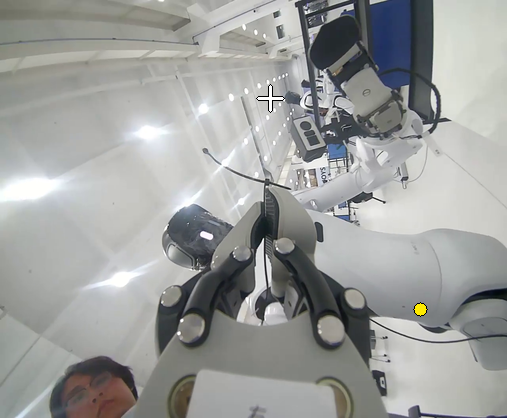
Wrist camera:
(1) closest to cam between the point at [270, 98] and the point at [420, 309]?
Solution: the point at [420, 309]
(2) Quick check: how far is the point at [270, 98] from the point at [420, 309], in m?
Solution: 6.69 metres
